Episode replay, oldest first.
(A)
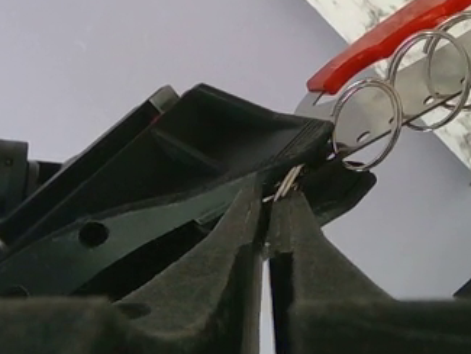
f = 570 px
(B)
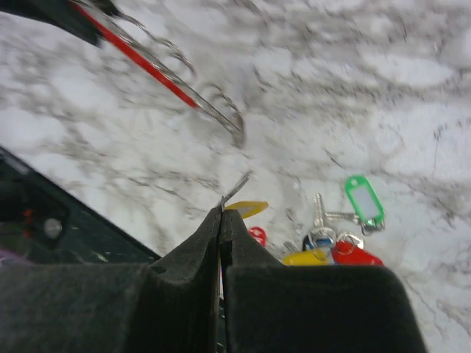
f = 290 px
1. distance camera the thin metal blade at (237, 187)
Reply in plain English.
The thin metal blade at (237, 187) is at a depth of 31.5 centimeters.
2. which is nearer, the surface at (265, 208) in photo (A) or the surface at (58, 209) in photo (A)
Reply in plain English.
When the surface at (265, 208) in photo (A) and the surface at (58, 209) in photo (A) are compared by distance to the camera, the closer is the surface at (265, 208) in photo (A).
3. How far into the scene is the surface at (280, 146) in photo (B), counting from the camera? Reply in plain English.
Looking through the camera, the surface at (280, 146) in photo (B) is about 29.8 centimeters away.
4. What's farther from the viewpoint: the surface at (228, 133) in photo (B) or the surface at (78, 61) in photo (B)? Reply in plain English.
Depth comparison of the surface at (228, 133) in photo (B) and the surface at (78, 61) in photo (B): the farther is the surface at (78, 61) in photo (B).
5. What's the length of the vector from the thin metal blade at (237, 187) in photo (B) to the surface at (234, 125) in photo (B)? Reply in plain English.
The actual distance between the thin metal blade at (237, 187) in photo (B) and the surface at (234, 125) in photo (B) is close to 6.8 centimeters.
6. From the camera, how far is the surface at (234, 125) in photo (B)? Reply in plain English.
The range from the camera to the surface at (234, 125) in photo (B) is 31.6 centimeters.
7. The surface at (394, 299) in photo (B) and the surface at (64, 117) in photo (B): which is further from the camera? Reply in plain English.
Of the surface at (394, 299) in photo (B) and the surface at (64, 117) in photo (B), the more distant from the viewpoint is the surface at (64, 117) in photo (B).
